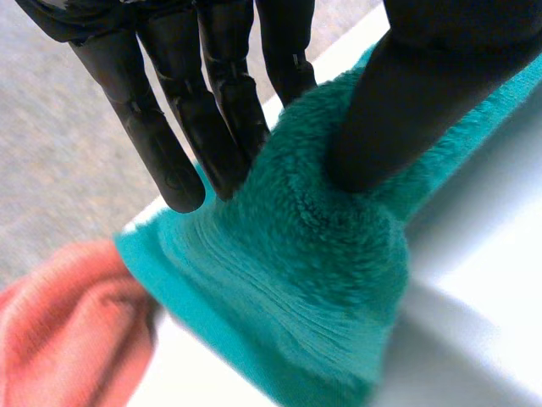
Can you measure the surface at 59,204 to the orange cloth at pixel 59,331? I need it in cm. approx. 39.4 cm
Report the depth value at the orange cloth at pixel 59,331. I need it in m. approx. 0.219 m
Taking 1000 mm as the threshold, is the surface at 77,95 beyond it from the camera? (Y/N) N
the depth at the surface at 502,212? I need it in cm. approx. 16.3 cm
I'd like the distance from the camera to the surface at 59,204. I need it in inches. approx. 21.4 in
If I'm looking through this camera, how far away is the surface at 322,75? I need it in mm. approx. 560 mm
